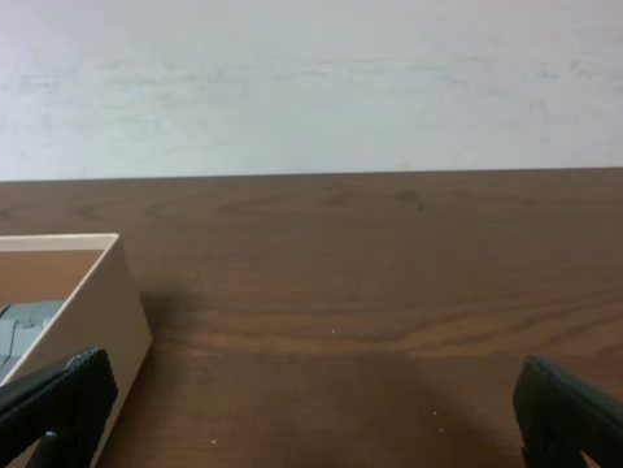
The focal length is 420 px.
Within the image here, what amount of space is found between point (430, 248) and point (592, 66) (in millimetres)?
329

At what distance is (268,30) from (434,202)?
0.962 feet

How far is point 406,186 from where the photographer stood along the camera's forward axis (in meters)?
0.568

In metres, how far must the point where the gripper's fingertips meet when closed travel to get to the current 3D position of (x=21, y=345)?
0.224

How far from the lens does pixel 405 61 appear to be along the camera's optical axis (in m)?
0.525

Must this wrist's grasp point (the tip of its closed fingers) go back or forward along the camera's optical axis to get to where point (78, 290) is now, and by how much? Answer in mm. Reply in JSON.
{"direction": "forward", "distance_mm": 140}

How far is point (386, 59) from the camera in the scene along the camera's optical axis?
0.525 m

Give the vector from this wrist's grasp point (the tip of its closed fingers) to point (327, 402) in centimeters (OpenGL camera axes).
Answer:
(1.2, -8.0, -19.1)

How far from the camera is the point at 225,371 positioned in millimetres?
312

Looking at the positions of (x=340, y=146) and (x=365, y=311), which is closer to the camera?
(x=365, y=311)

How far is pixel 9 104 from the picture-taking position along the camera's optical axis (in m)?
0.572

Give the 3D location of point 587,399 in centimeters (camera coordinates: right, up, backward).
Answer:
(4.6, -2.8, -7.1)

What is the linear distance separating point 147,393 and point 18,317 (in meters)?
0.098

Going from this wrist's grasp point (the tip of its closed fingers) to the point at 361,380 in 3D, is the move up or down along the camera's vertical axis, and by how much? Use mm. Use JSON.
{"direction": "down", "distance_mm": 70}

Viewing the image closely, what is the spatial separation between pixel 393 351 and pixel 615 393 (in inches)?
5.85

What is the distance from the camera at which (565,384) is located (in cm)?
7.7

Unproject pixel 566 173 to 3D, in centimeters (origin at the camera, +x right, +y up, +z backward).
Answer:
(35.4, 8.4, -58.4)

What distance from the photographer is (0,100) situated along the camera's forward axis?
571 mm

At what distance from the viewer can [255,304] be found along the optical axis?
37.4cm

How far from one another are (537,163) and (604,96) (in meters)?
0.109

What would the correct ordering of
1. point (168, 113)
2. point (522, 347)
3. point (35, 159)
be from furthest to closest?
point (35, 159) > point (168, 113) > point (522, 347)

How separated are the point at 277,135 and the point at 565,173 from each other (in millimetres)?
403

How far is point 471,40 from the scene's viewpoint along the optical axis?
51.0cm

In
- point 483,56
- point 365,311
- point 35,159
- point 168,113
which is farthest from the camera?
point 35,159

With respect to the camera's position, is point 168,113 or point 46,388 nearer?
point 46,388

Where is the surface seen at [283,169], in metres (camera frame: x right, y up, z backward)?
(-0.040, 0.093, -0.608)

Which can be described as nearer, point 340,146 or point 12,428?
point 12,428
